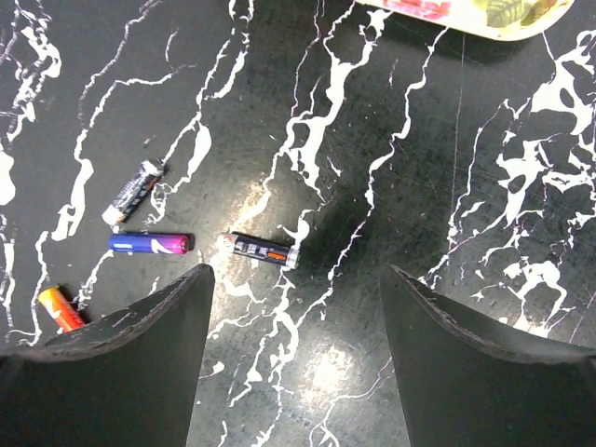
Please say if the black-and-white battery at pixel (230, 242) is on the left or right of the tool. Hmm, left.
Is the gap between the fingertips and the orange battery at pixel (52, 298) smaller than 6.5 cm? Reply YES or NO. NO.
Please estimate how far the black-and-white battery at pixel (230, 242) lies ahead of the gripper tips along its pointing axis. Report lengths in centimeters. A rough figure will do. About 3 cm, forward only.
